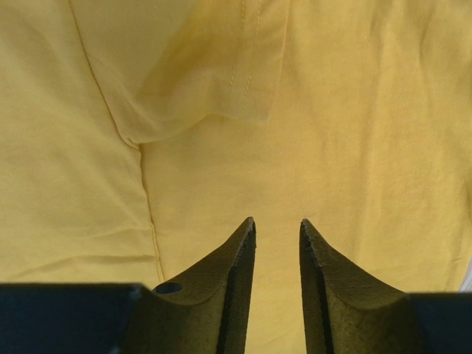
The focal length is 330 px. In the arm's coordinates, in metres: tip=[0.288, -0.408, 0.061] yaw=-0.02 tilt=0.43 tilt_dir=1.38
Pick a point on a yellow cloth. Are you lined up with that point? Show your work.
Yellow cloth: pixel (163, 117)
Where the gripper would land: (271, 182)
Offset right in the picture: about -0.056 m
Offset up in the picture: about 0.040 m
Picture right, in the arm's axes = (cos(yaw), sin(yaw)) = (cos(-0.02), sin(-0.02)) = (1.000, -0.020)
Picture up, in the arm's axes = (-sin(yaw), cos(yaw)) = (0.020, 1.000)
Move = offset right * picture right + offset up * picture up = -0.056 * (1.000, -0.020) + 0.040 * (0.020, 1.000) = (-0.055, 0.041) m
Target = tip + move = (0.288, -0.408) + (-0.055, 0.041) = (0.233, -0.367) m
Distance to move = sqrt((-0.055)^2 + 0.041^2) = 0.069 m
Lined up (within 0.02 m)? 0.069 >= 0.02, so no
